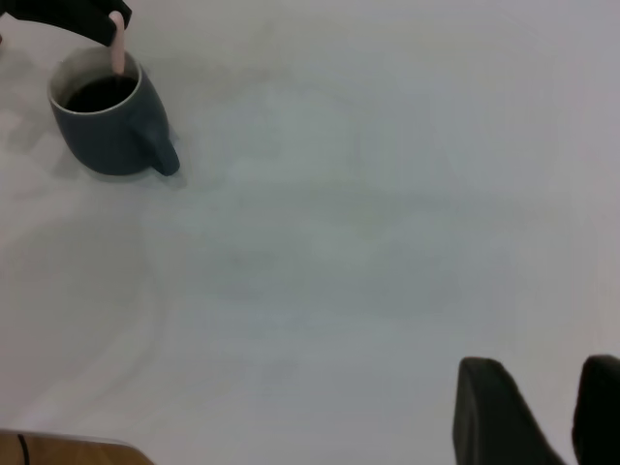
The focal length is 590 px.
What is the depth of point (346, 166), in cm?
58.3
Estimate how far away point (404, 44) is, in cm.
66.4
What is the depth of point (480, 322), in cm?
50.3
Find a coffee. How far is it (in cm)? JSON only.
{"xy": [107, 92], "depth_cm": 54.4}
